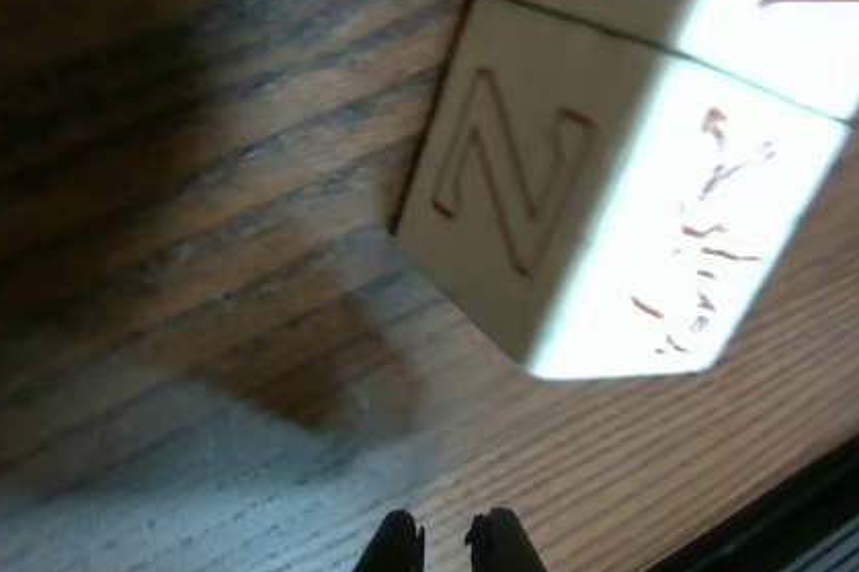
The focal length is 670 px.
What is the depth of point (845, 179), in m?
0.130
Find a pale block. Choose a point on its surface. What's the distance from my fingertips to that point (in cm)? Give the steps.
Where the fingertips would meet: pixel (430, 544), depth ~ 9.5 cm
Pale block: pixel (620, 177), depth ~ 5.5 cm
Ahead = object depth - fingertip depth = 5.5 - 9.5 = -4.0 cm
Right of the fingertips ~ 1.6 cm
Down from the fingertips ~ -4.4 cm
Total distance = sqrt(ahead**2 + right**2 + down**2) = sqrt((-4.0)**2 + 1.6**2 + (-4.4)**2) = 6.2 cm
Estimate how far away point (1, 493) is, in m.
0.073
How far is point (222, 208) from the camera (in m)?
0.069
